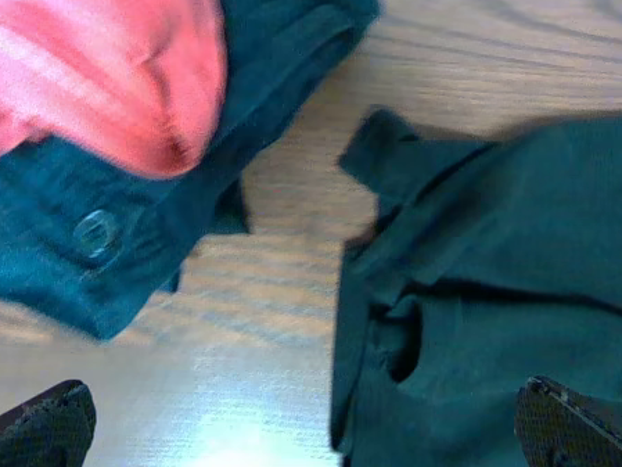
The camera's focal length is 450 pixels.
> As seen in the picture, which way should the gripper move horizontally to close the gap between itself and the navy garment at pixel [550, 263]?
Right
> Need to move the gripper toward the button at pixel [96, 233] — which way sideways should it go?
Left
> Does the gripper overshoot the navy garment at pixel [550, 263] with its fingertips when it advances 30 centimetres in its pointing direction? Answer yes or no.
Yes
> Seen from the camera, does the navy garment at pixel [550, 263] appear closer or farther than the button?
Farther
